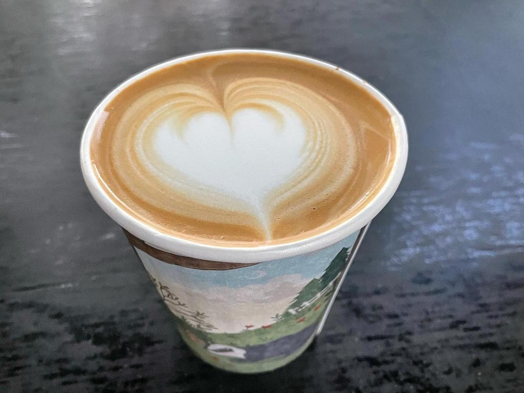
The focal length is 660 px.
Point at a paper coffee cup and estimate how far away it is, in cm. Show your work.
Pixel: (247, 280)
Opposite edges: (148, 271), (355, 254)
Apparent span = √((355 − 148)² + (271 − 254)²) = 208 px
True span ≈ 6.1 cm
Distance = focal length × true span ÷ apparent span = 660 × 6.1 ÷ 208 = 19.4 cm
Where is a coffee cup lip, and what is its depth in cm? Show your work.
Pixel: (245, 250)
Opposite edges: (88, 188), (402, 174)
Apparent span = √((402 − 88)² + (188 − 174)²) = 314 px
True span ≈ 8.4 cm
Distance = focal length × true span ÷ apparent span = 660 × 8.4 ÷ 314 = 17.7 cm
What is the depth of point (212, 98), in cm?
22.6
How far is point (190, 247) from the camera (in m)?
0.170
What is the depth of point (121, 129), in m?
0.210
